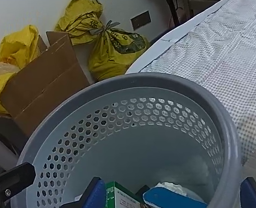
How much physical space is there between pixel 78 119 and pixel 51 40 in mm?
959

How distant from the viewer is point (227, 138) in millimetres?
197

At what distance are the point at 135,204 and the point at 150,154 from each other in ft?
0.30

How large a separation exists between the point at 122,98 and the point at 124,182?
0.17 metres

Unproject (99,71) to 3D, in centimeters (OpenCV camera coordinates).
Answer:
(-16.5, -18.5, 134.2)

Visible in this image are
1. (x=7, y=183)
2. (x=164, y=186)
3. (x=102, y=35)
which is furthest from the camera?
(x=102, y=35)

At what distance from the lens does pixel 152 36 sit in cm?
172.3

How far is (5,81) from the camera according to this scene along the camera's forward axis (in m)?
0.81

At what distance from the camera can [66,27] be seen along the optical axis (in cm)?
117.2

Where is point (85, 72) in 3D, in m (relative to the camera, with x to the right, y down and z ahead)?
(-0.253, -0.188, 1.383)

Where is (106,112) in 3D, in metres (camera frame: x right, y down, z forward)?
(-0.033, 0.013, 0.360)

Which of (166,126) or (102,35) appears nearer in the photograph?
(166,126)

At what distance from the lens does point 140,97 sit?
33.8cm

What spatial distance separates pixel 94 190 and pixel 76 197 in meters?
0.27

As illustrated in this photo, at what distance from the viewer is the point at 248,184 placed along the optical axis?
9.4cm

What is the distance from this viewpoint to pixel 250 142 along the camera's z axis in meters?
0.32

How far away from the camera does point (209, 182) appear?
1.142 feet

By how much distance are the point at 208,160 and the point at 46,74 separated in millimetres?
823

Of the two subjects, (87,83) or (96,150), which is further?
(87,83)

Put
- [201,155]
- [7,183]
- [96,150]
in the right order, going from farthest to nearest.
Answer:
[96,150] > [201,155] > [7,183]

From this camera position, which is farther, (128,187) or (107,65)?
(107,65)

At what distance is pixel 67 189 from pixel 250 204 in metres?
0.30

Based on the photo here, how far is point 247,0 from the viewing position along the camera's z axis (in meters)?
0.73
